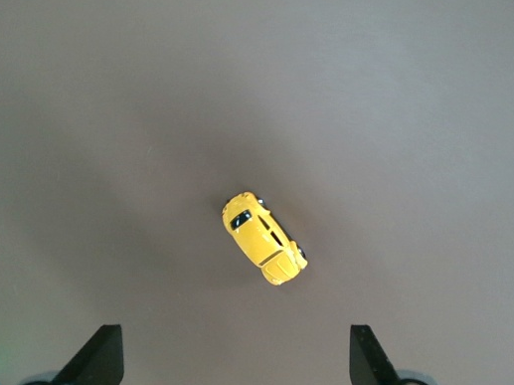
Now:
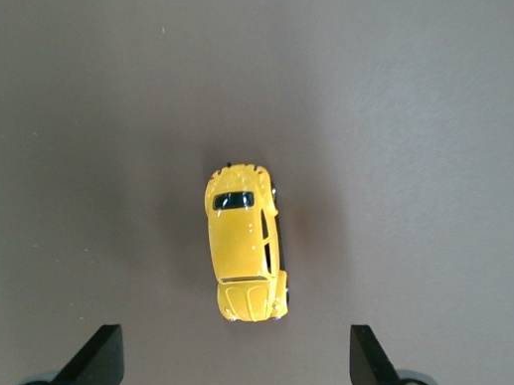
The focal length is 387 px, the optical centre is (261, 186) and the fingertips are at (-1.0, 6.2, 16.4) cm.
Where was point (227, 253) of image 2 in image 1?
[254, 249]
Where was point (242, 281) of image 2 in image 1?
[270, 259]
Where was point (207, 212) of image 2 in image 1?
[231, 234]
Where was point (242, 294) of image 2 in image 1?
[275, 266]
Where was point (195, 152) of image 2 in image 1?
[205, 205]
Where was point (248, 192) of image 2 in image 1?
[246, 210]
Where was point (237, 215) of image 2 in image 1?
[247, 226]
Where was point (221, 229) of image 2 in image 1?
[243, 238]
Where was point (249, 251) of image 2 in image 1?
[264, 241]
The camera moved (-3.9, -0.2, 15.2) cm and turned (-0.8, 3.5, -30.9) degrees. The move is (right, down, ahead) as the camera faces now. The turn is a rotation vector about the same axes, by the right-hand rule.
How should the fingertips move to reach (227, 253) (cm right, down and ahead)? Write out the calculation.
Same point in image 1: (254, 249)
Lens distortion: small
With the camera's turn undone = (254, 249) rotated by (0.8, -3.5, 30.9) degrees = (201, 225)
Disparity in y = 225 - 253 = -28 px
Pixels from centre = 225 - 186 = 39 px
Depth = (focal length * move down - pixels from centre * move ahead) / disparity = (387 * (-0.2) - 39 * 15.2) / (-28) = (-77.4 - 592.8) / (-28) = -670.2 / (-28) = 23.9 cm
Right of the camera = (x - centre x) * depth / focal length = (227 - 261) * 23.9 / 387 = -2.1 cm
Down from the camera = (y - centre y) * depth / focal length = (253 - 186) * 23.9 / 387 = 4.1 cm
From the fingertips = (right, down, depth) - fingertips = (-2.1, 4.1, 23.9) - (-1.0, 6.2, 16.4) = (-1.1, -2.1, 7.5) cm
Is that point where the fingertips would close? no
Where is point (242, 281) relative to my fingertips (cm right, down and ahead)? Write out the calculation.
Same point in image 1: (270, 259)
Lens distortion: small
With the camera's turn undone = (270, 259) rotated by (0.8, -3.5, 30.9) degrees = (210, 242)
Disparity in y = 242 - 281 = -39 px
Pixels from centre = 242 - 186 = 56 px
Depth = (focal length * move down - pixels from centre * move ahead) / disparity = (387 * (-0.2) - 56 * 15.2) / (-39) = (-77.4 - 851.2) / (-39) = -928.6 / (-39) = 23.8 cm
Right of the camera = (x - centre x) * depth / focal length = (242 - 261) * 23.8 / 387 = -1.2 cm
Down from the camera = (y - centre y) * depth / focal length = (281 - 186) * 23.8 / 387 = 5.8 cm
From the fingertips = (right, down, depth) - fingertips = (-1.2, 5.8, 23.8) - (-1.0, 6.2, 16.4) = (-0.2, -0.4, 7.4) cm
Is that point where the fingertips would close? no
